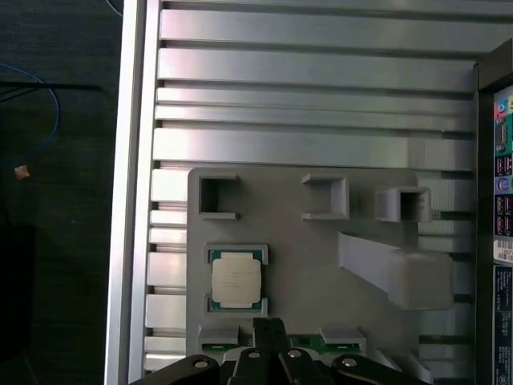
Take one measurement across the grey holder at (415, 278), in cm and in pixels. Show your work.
Actual size ≈ 2.7 cm
Edges: (389, 298), (399, 249)
Size in pixels = √((399 − 389)² + (298 − 249)²) = 50 px
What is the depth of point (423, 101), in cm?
30.8
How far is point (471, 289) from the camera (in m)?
0.295
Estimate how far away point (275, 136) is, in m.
0.305
